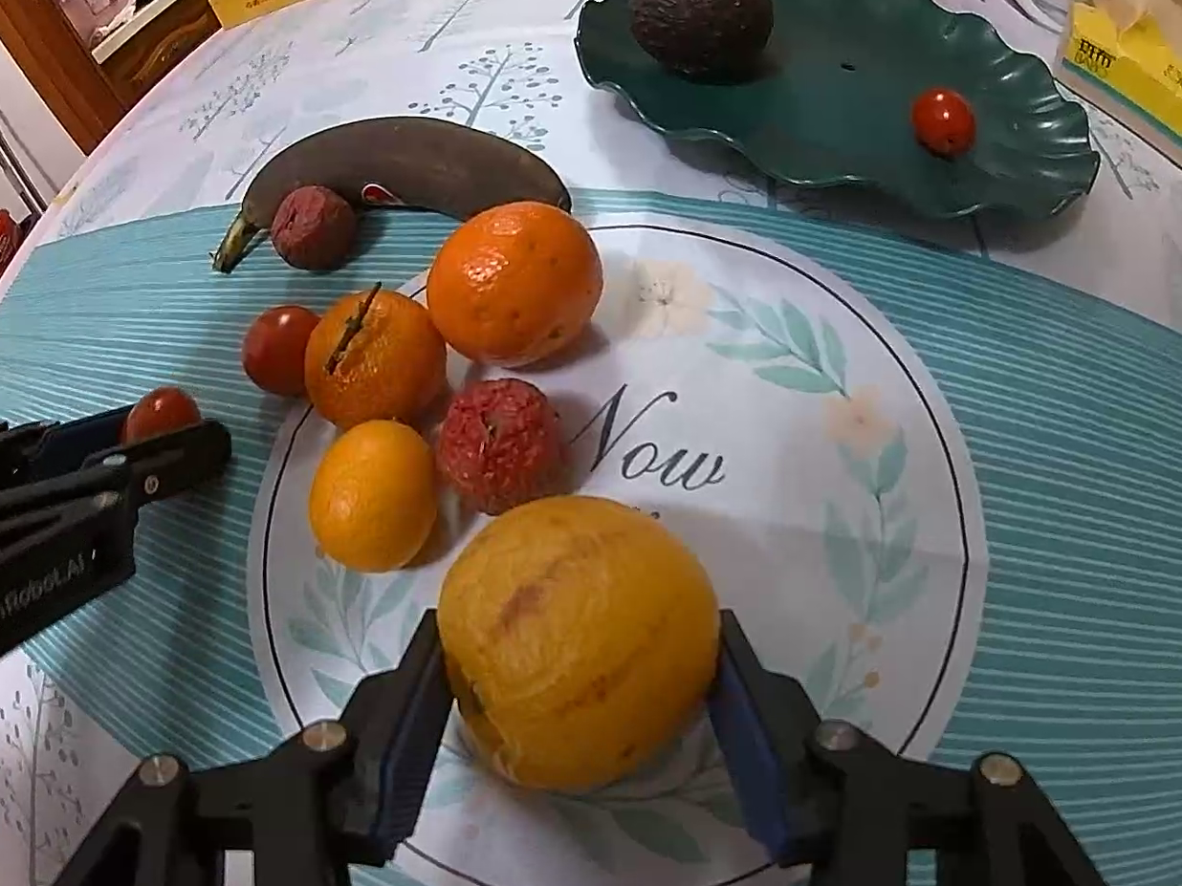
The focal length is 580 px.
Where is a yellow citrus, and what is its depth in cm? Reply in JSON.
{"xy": [578, 621], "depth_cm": 8.9}
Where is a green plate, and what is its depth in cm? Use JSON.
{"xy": [849, 56], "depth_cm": 20.4}
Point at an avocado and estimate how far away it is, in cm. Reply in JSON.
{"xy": [700, 12], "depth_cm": 16.9}
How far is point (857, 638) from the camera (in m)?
0.121
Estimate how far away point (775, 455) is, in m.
0.142
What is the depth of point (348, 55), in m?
0.283
